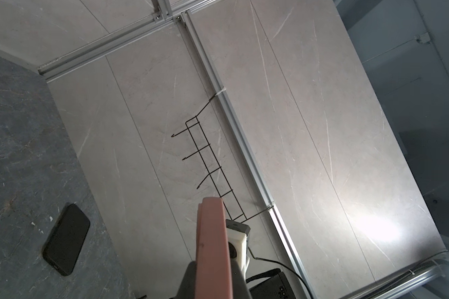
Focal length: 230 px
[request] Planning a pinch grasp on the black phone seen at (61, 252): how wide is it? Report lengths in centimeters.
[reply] about 7.7 cm
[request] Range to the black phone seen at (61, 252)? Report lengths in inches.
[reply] about 18.4 in
